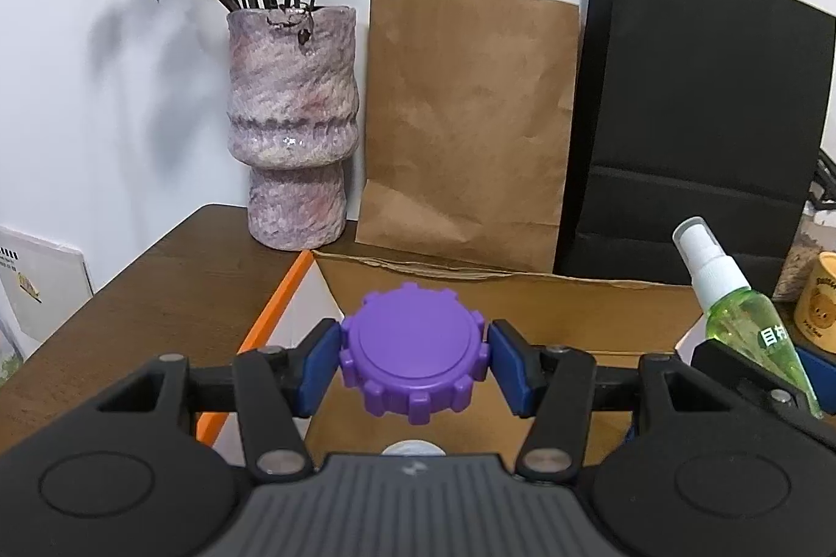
Looking through the camera, the pink vase is about fifteen inches away.
The estimated width of the pink vase is five inches.
The actual distance between the black paper bag seen at (705, 71) and the purple-rimmed round cap seen at (414, 351) is close to fourteen inches.
Side to side, the width of the purple-rimmed round cap seen at (414, 351) is about two inches.
